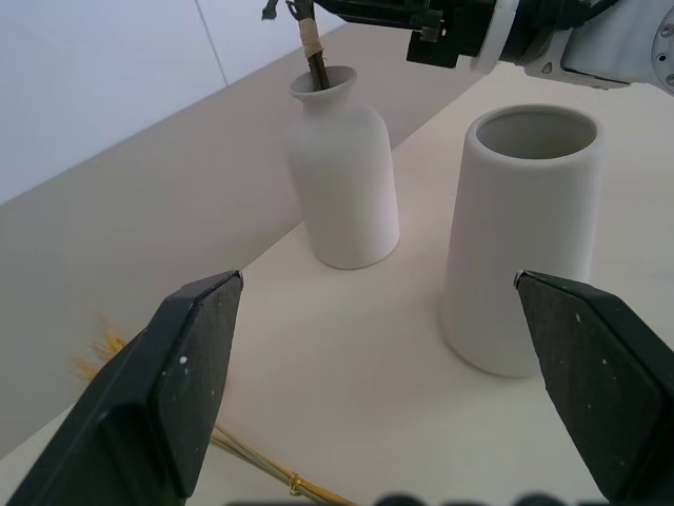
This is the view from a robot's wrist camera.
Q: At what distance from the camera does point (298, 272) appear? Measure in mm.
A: Roughly 345 millimeters
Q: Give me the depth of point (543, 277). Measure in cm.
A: Roughly 9.5 centimeters
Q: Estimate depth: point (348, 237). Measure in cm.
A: Roughly 31.0 centimeters
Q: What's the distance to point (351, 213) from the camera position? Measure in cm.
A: Roughly 29.5 centimeters
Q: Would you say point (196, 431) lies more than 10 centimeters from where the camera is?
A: No
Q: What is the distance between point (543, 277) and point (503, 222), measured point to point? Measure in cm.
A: Roughly 9.3 centimeters
